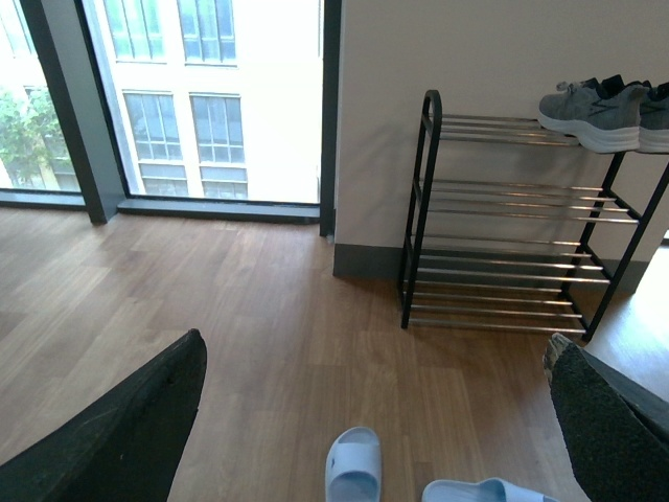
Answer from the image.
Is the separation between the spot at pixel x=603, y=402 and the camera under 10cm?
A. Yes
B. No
A.
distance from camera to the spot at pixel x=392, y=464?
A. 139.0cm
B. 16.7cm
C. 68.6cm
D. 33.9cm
C.
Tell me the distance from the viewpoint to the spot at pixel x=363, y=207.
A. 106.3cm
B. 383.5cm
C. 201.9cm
A.
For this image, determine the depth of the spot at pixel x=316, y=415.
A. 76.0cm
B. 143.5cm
A.
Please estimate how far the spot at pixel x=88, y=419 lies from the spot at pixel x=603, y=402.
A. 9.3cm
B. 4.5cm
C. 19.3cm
A.
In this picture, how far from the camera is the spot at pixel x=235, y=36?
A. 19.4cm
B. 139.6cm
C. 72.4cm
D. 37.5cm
B.
